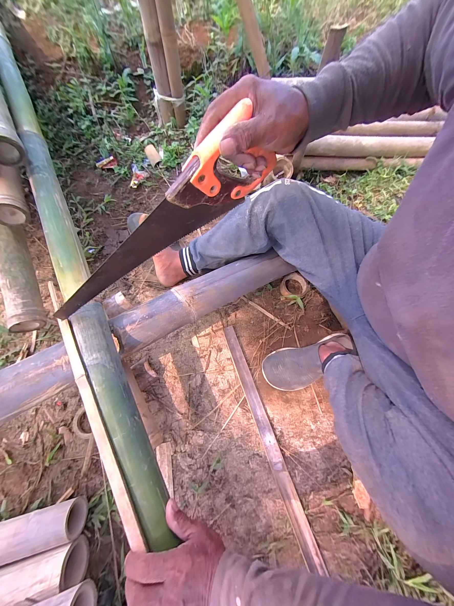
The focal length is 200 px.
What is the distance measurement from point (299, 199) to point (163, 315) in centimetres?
40.9

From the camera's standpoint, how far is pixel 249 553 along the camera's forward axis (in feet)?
1.378

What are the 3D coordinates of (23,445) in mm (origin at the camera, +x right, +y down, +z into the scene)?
(-536, 376, 517)

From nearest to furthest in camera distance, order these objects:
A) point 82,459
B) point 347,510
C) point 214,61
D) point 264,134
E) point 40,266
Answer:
1. point 264,134
2. point 347,510
3. point 82,459
4. point 40,266
5. point 214,61

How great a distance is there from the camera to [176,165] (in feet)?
2.887

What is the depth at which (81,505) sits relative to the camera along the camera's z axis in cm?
42.8

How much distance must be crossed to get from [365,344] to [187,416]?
17.78 inches

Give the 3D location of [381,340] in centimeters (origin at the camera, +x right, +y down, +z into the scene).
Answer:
(26.0, 6.3, 33.1)

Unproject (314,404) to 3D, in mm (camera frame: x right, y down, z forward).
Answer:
(236, 275, 530)

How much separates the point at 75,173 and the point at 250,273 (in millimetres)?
982

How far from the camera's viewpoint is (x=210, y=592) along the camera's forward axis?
9.96 inches

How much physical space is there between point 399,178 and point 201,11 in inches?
49.74

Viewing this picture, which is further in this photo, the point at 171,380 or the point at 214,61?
the point at 214,61

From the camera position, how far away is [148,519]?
0.289m

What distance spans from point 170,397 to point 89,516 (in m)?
0.284

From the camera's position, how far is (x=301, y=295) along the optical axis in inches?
24.39

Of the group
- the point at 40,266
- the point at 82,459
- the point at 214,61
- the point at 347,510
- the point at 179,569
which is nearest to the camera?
the point at 179,569

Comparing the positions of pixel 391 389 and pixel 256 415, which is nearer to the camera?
pixel 391 389

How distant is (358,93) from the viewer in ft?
0.764

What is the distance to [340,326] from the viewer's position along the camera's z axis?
23.82 inches

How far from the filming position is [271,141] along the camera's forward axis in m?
0.232

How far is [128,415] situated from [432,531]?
0.394m

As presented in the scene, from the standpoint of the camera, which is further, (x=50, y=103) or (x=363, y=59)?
(x=50, y=103)
